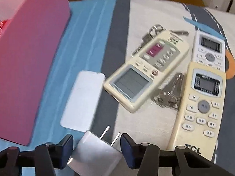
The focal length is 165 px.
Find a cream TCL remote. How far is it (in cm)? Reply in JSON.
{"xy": [200, 108], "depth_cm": 14.9}
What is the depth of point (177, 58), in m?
0.192
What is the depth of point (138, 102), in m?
0.177
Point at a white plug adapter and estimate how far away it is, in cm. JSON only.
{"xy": [95, 156], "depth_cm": 15.4}
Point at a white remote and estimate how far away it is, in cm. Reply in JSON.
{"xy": [210, 49], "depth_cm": 18.8}
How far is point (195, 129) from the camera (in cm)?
14.5
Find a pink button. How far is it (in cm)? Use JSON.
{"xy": [155, 50], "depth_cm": 20.2}
